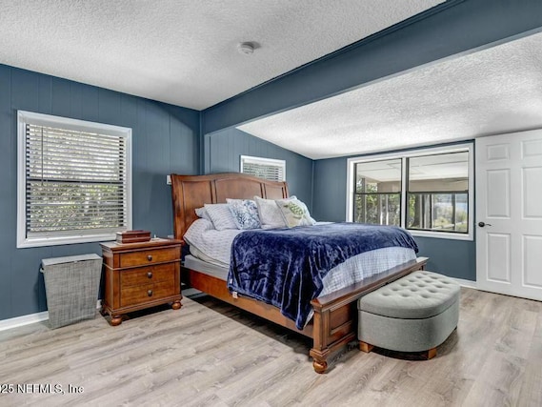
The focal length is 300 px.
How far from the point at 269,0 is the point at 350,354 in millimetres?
2694

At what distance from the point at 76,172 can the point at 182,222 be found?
1278mm

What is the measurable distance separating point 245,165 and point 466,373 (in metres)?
3.87

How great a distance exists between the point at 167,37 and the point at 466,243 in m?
4.54

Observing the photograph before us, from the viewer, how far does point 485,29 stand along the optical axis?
180 cm

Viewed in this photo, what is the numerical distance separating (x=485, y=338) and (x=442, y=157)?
3078mm

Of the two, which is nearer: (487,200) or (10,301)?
(10,301)

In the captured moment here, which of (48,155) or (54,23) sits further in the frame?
(48,155)

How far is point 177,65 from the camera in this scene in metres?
2.92

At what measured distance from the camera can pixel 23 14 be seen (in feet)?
7.11

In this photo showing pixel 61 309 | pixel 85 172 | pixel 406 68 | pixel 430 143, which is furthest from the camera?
pixel 430 143

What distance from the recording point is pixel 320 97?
2767mm

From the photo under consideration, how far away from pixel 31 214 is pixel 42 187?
0.30 meters

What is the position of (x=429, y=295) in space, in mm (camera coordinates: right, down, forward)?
(1346, 776, 2464)

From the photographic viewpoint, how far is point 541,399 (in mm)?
1773

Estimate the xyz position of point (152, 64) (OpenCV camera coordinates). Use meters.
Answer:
(-1.13, -1.34, 2.90)

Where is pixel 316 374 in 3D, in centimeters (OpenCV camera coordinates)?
(33, 123, 212)

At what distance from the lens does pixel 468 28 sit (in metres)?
1.87

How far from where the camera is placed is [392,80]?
9.42 feet

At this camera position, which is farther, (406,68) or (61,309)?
(61,309)

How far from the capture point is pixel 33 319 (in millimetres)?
3103

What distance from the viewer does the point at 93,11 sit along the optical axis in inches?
83.3

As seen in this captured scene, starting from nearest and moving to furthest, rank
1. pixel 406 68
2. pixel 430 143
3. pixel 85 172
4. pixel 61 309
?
pixel 406 68 → pixel 61 309 → pixel 85 172 → pixel 430 143
